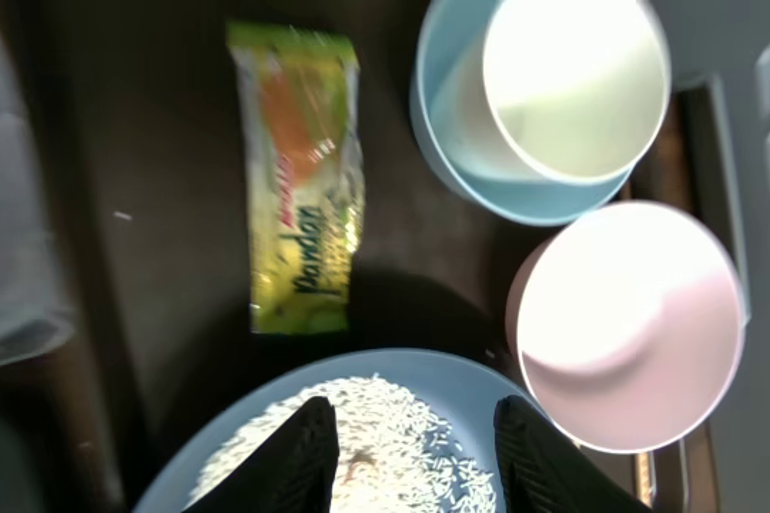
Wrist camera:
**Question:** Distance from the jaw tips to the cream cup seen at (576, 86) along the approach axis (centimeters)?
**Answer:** 13.1

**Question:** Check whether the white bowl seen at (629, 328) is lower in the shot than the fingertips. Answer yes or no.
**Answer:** No.

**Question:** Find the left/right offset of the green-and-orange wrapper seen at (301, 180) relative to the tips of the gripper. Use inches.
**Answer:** 1.9 to the left

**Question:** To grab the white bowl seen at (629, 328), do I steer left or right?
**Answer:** right

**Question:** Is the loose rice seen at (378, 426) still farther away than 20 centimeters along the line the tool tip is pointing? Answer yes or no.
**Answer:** No.

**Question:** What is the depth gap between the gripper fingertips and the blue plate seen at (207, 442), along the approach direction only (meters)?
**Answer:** 0.067

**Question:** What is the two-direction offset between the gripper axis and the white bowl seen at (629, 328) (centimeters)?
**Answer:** 12.8 to the right, 8.4 down

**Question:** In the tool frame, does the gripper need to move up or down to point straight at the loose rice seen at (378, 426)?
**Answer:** down

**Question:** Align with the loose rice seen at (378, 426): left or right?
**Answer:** left

